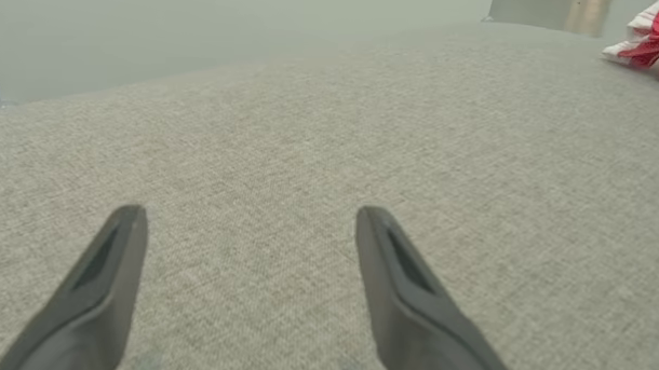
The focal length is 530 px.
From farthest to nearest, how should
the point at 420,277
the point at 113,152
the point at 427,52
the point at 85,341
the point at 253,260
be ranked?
the point at 427,52
the point at 113,152
the point at 253,260
the point at 420,277
the point at 85,341

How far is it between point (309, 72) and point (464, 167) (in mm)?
137

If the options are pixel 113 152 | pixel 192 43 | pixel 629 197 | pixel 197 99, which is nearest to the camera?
pixel 113 152

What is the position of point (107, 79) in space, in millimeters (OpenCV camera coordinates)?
(-271, -132, 611)

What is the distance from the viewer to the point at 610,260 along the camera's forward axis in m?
0.178

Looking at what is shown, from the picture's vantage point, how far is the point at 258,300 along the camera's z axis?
13.5 cm

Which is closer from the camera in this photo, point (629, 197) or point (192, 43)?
point (629, 197)

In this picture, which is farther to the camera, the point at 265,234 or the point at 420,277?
the point at 265,234

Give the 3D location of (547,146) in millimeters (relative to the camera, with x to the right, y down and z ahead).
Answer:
(95, -17, 253)

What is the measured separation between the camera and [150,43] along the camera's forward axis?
0.635m

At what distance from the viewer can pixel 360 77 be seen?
31.9 cm

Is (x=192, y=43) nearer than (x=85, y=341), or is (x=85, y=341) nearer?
(x=85, y=341)

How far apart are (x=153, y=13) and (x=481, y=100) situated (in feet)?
1.534

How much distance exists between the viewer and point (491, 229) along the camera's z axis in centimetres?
18.3

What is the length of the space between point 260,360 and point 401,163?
11.8 cm

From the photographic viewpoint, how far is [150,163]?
0.626 feet

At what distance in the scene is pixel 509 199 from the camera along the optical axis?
20.3cm

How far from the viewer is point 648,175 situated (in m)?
0.241

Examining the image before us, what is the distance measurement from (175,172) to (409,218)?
84 mm

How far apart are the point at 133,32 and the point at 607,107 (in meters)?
0.507

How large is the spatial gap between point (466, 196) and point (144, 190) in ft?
0.376

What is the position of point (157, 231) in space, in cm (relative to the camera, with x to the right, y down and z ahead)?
(-5.2, 1.4, 15.4)

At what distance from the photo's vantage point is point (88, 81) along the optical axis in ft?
1.940
